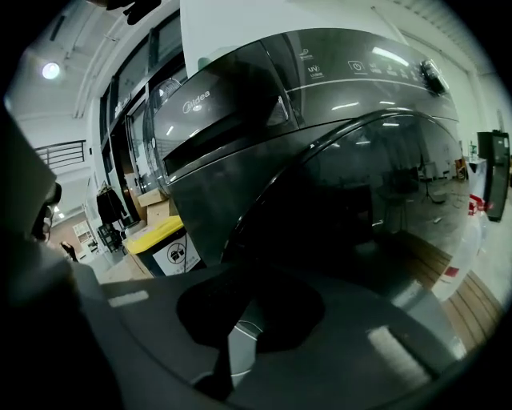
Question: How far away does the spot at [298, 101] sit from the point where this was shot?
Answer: around 92 millimeters

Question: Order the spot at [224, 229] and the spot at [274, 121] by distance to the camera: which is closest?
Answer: the spot at [274, 121]

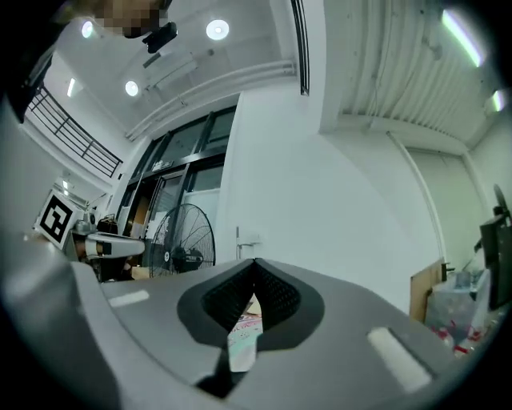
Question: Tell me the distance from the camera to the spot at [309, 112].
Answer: around 1314 millimeters

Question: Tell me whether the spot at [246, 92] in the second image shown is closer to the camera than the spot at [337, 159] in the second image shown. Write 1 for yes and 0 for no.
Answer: 0

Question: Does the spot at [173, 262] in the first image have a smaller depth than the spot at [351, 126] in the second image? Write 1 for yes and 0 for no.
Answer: 1

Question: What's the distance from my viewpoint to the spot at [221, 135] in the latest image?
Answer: around 2324 millimeters

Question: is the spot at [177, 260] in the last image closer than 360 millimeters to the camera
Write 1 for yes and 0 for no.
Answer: 0

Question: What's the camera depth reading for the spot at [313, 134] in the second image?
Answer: around 1244 millimeters

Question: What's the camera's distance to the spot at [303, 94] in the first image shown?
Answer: around 88 millimeters

